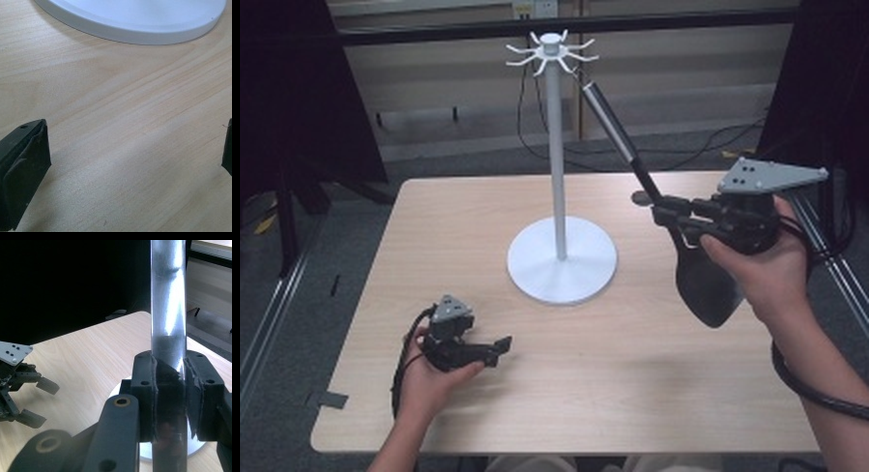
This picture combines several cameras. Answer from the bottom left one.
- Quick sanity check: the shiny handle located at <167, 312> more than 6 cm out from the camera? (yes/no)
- Yes.
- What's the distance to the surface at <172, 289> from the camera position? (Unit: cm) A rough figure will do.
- The depth is 9 cm.
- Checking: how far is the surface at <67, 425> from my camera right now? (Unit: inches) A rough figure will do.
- The depth is 16 in.
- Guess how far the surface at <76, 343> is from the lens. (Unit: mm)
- 609 mm.
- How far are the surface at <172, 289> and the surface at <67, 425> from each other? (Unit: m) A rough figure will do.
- Estimated: 0.37 m.
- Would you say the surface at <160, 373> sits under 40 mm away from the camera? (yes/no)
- No.
